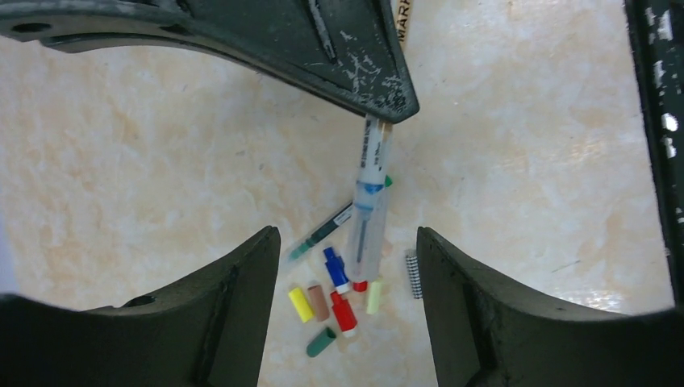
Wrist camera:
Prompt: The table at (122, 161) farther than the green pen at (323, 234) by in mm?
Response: about 78 mm

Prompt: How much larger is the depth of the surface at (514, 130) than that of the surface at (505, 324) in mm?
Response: about 187 mm

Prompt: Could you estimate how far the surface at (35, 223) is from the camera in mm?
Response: about 438 mm

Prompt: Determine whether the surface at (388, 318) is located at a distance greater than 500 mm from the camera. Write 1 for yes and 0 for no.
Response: 0

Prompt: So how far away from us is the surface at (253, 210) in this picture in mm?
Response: about 330 mm

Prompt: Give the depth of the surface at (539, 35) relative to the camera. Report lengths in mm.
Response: about 242 mm

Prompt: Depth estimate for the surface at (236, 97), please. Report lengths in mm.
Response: about 325 mm

